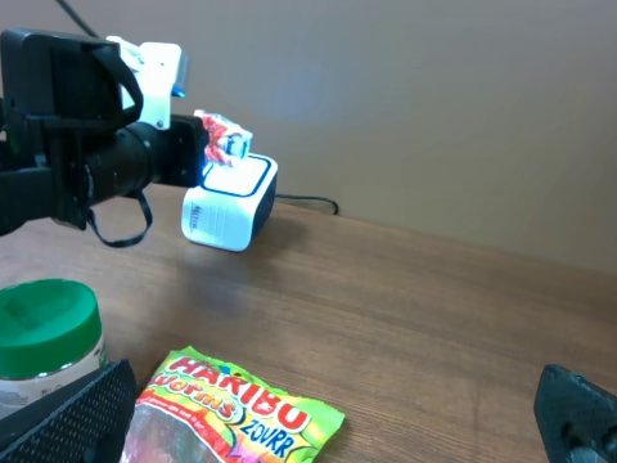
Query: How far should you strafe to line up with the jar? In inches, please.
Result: left 6.8 in
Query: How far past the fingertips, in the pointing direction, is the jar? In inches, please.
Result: 4.7 in
